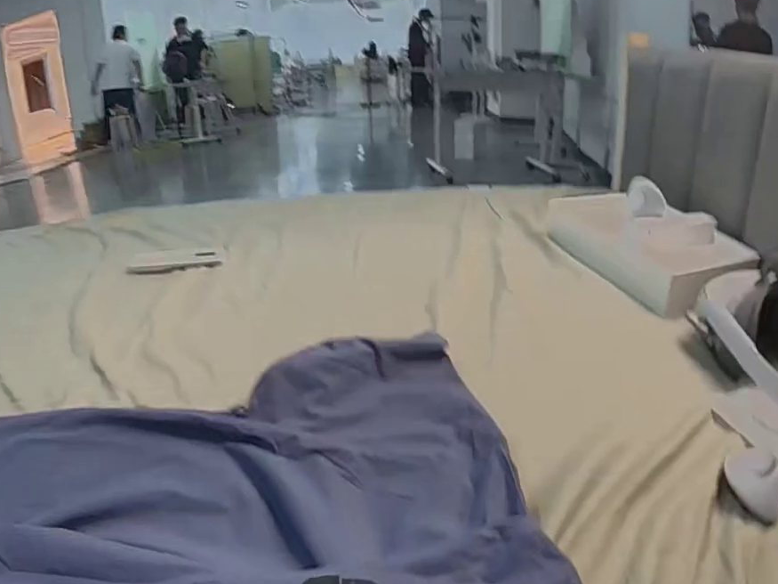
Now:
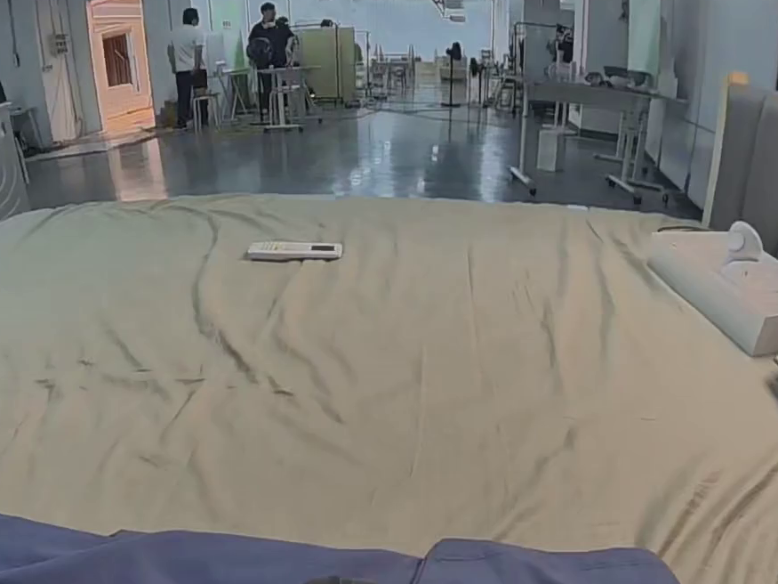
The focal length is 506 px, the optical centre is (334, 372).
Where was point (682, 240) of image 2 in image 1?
[582, 206]
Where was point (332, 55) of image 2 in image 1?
[249, 64]
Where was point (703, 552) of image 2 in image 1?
[605, 535]
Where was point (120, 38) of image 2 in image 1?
[38, 63]
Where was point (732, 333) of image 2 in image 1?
[639, 295]
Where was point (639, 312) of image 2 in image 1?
[536, 285]
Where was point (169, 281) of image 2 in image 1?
[52, 304]
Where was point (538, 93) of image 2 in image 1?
[451, 83]
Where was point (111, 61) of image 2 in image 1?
[30, 87]
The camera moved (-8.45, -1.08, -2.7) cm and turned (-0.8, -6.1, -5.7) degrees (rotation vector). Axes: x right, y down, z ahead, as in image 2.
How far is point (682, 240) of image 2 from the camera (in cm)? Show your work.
Match in image 1: (582, 206)
Lens distortion: too large to triangulate
Estimated depth ≈ 70.6 cm
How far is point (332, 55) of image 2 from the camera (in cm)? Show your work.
Match in image 1: (249, 64)
Lens distortion: too large to triangulate
Estimated depth ≈ 563.9 cm
